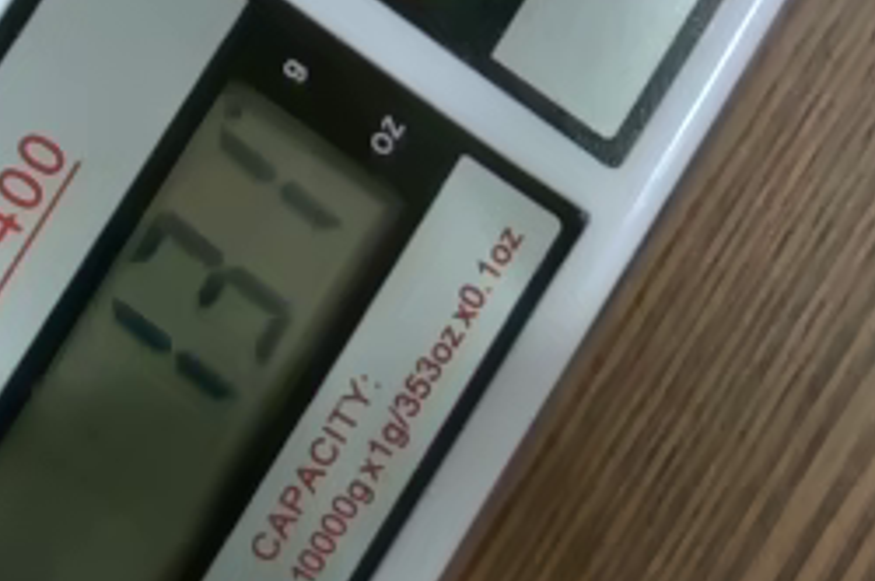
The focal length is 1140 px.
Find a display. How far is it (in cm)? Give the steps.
Pixel: (183, 369)
Opposite edges: (77, 317), (272, 435)
Span in the image = sqrt((272 - 77)**2 + (435 - 317)**2) = 228 px
Physical span ~ 2.1 cm
Distance from the camera = focal length * physical span / span in the image = 1140 * 2.1 / 228 = 10.5 cm
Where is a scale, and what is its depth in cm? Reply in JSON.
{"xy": [5, 271], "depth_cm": 10.1}
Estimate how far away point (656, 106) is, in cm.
11.1
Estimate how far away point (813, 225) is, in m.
0.13
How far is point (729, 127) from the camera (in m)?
0.13
